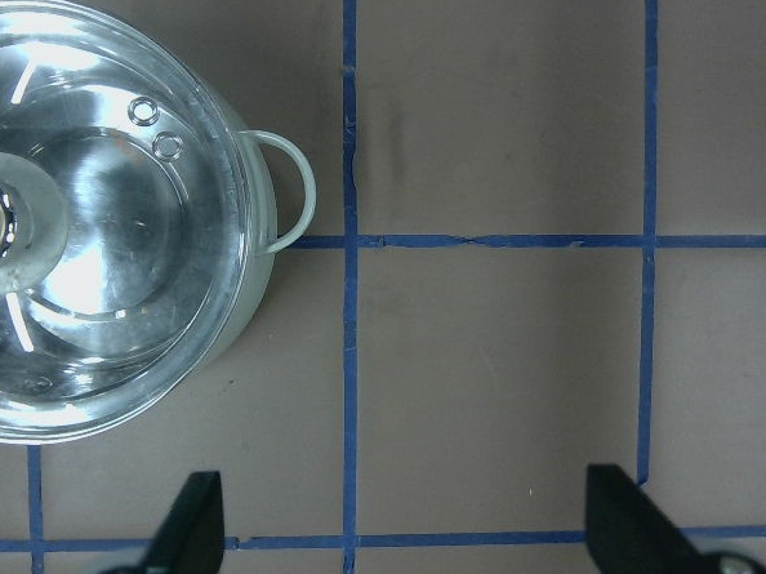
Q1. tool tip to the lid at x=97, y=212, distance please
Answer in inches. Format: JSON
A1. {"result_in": 12.5}

